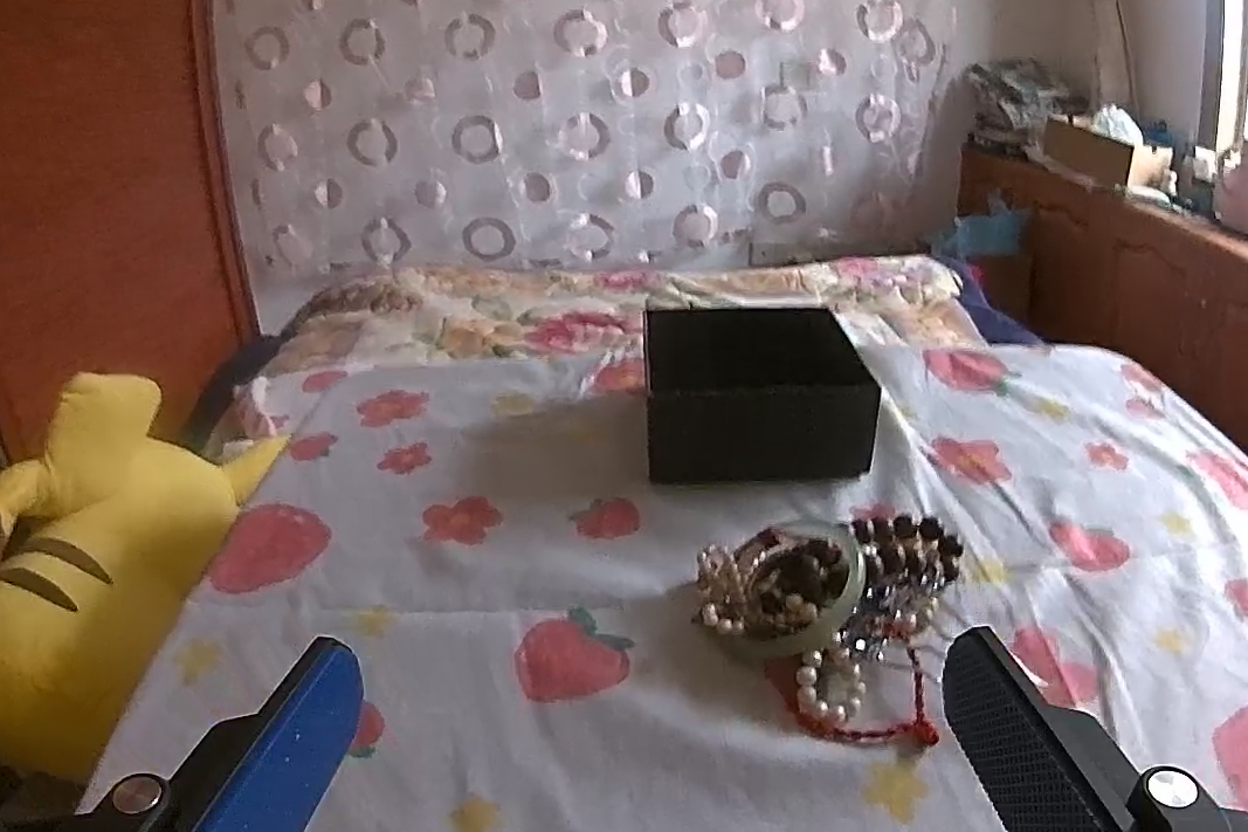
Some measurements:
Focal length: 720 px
Output the position of the yellow plush toy relative to the camera: x, y, z in millimeters, axes x right, y down, z forward. (-457, 149, 399)
